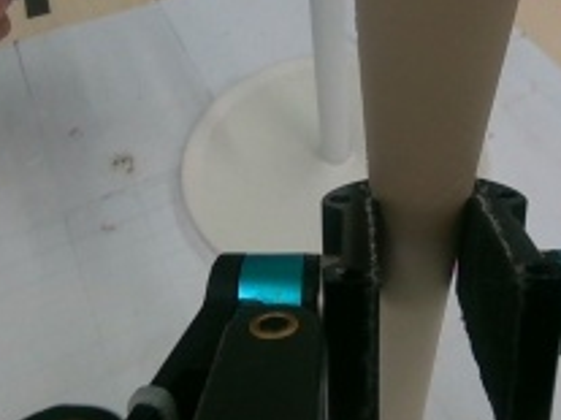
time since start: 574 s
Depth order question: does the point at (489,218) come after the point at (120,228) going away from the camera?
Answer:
no
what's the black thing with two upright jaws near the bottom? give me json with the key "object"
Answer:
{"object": "gripper"}
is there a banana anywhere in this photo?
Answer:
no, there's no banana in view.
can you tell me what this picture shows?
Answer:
a black gripper is holding a long beige bar or stick, with a white pole on a round white base behind it on a pale surface.
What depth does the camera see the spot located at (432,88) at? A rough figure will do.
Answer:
It's about 7 cm away.
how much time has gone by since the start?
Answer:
574 s
